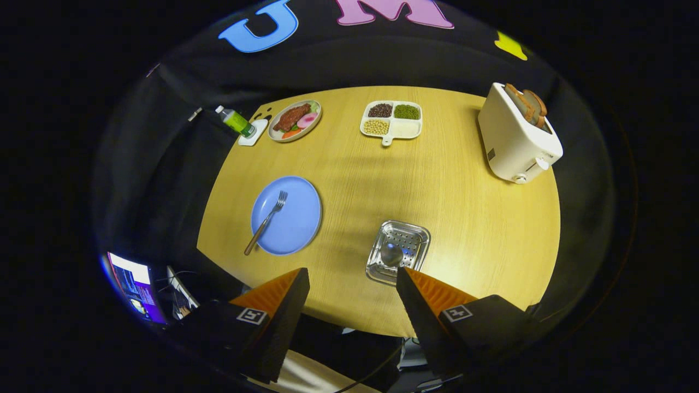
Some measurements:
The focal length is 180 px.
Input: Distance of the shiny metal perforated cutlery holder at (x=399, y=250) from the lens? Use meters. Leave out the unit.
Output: 0.287
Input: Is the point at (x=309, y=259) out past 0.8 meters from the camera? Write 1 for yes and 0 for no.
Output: 0
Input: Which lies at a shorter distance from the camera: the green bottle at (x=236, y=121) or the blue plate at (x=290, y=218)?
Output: blue plate
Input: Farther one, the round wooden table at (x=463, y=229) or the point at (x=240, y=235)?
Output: point at (x=240, y=235)
